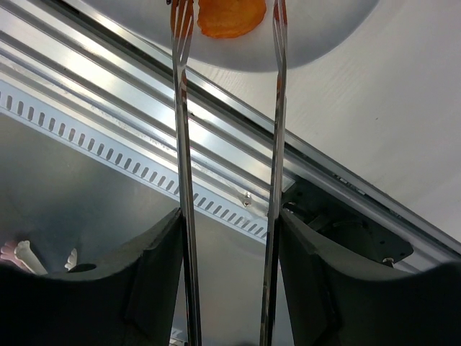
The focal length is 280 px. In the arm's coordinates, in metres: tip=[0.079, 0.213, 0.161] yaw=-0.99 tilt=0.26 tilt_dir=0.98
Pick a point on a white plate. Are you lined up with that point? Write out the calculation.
White plate: pixel (320, 24)
Going straight down, the gripper lands at: (247, 102)
Offset right in the picture ≈ 0.054 m
Offset up in the picture ≈ 0.072 m
Picture right, in the arm's axes = (cos(yaw), sin(yaw)) = (cos(-0.99), sin(-0.99)) = (0.549, -0.836)
Picture up, in the arm's axes = (-sin(yaw), cos(yaw)) = (0.836, 0.549)
Move = offset right × picture right + offset up × picture up = 0.054 × (0.549, -0.836) + 0.072 × (0.836, 0.549) = (0.090, -0.006) m
Target = tip + move = (0.079, 0.213) + (0.090, -0.006) = (0.169, 0.207) m
Distance to move = √(0.090² + (-0.006)²) = 0.090 m
Lined up (within 0.02 m)? 0.090 ≥ 0.02, so no
